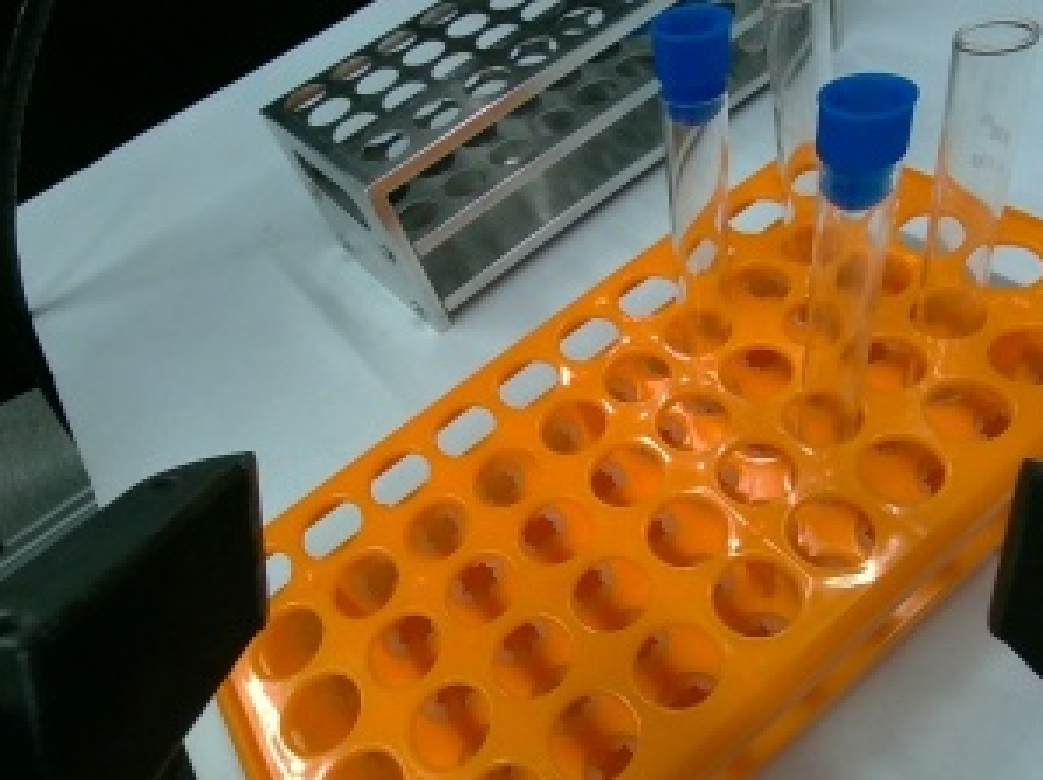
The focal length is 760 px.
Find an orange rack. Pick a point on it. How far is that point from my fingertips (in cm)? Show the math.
Where the fingertips would meet: pixel (609, 464), depth ≈ 11.2 cm
Orange rack: pixel (607, 578), depth ≈ 17.8 cm
Ahead = object depth - fingertip depth = 17.8 - 11.2 = 6.6 cm
Right of the fingertips ≈ 0.5 cm
Down from the fingertips ≈ 3.1 cm
Distance = sqrt(ahead^2 + right^2 + down^2) = sqrt(6.6^2 + 0.5^2 + 3.1^2) = 7.3 cm
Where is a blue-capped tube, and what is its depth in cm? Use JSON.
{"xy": [866, 103], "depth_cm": 13.0}
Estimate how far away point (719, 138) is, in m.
0.168
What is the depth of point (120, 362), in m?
0.366
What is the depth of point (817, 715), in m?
0.175
